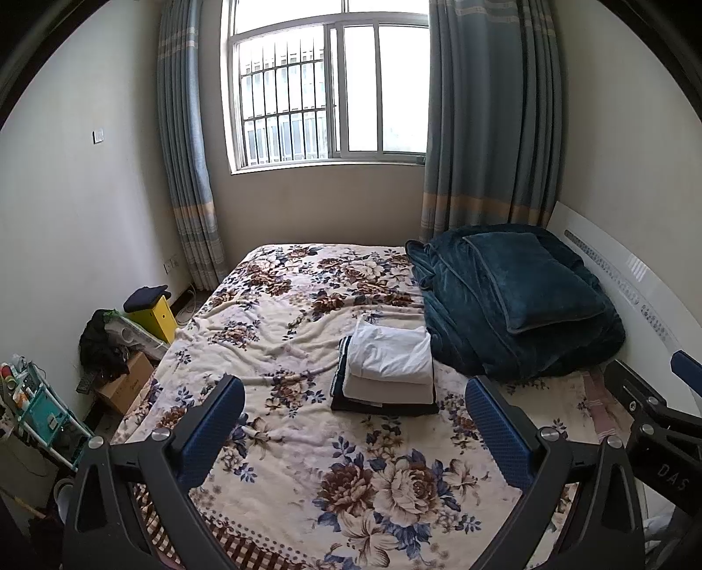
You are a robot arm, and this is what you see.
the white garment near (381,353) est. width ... 217 mm
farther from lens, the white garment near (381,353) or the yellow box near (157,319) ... the yellow box
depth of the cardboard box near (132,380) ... 939 mm
